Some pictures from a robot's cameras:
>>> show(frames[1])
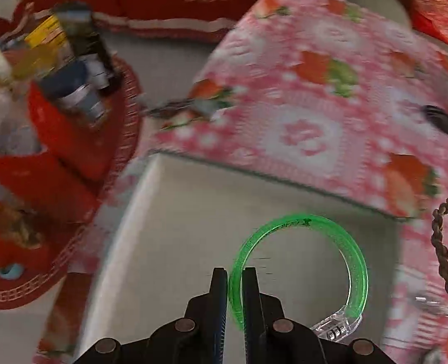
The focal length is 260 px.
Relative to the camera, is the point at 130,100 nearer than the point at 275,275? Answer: no
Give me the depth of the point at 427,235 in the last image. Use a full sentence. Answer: The camera depth at the point at 427,235 in the last image is 19.3 cm.
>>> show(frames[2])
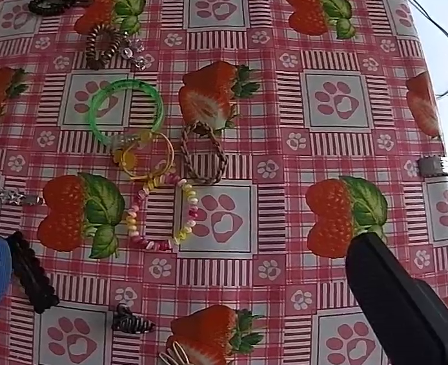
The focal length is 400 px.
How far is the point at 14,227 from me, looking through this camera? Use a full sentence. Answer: From the lens, the point at 14,227 is about 35.4 cm away.
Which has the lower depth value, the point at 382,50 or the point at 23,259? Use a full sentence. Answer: Weighing the point at 382,50 against the point at 23,259 for camera distance, the nearer is the point at 23,259.
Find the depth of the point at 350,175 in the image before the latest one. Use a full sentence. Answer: From the lens, the point at 350,175 in the image before the latest one is about 22.4 cm away.
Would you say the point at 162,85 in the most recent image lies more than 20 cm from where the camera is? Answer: yes
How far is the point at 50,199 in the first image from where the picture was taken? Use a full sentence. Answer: The camera is separated from the point at 50,199 in the first image by 32.9 cm.
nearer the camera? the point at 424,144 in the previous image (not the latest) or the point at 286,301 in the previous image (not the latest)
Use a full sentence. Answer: Of the point at 286,301 in the previous image (not the latest) and the point at 424,144 in the previous image (not the latest), the one nearer the lens is the point at 286,301 in the previous image (not the latest).
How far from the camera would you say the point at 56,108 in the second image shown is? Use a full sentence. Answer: The distance between the lens and the point at 56,108 in the second image shown is 39.1 cm.
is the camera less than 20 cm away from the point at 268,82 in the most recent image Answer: no
